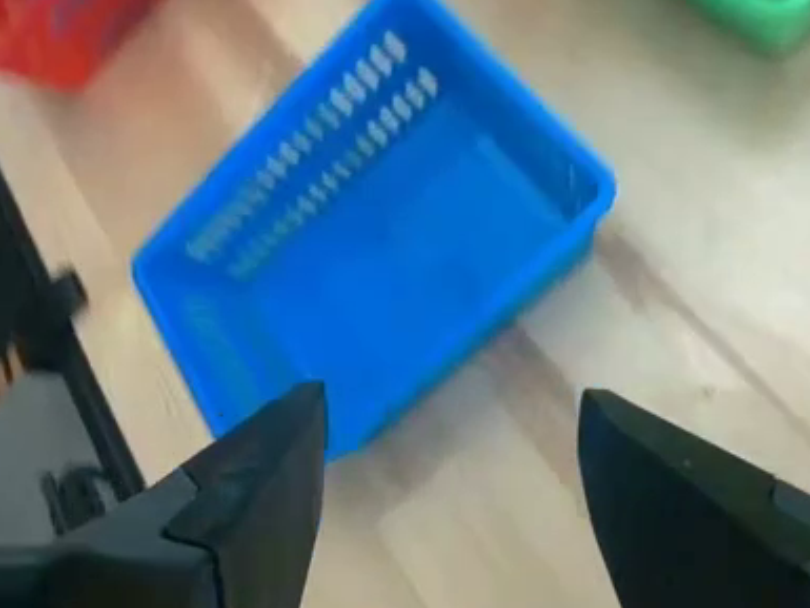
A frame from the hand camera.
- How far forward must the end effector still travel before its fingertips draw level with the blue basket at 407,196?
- 17.8 centimetres.
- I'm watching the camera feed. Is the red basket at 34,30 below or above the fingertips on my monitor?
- Above.
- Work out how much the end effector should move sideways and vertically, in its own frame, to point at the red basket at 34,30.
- Left 19.3 centimetres, up 6.1 centimetres.
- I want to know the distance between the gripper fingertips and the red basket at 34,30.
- 33.8 centimetres.
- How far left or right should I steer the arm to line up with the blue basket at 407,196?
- Left 0.5 centimetres.
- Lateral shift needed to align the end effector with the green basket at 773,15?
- Right 8.8 centimetres.
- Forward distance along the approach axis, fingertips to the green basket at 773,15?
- 9.4 centimetres.
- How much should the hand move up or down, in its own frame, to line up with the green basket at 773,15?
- Up 6.2 centimetres.
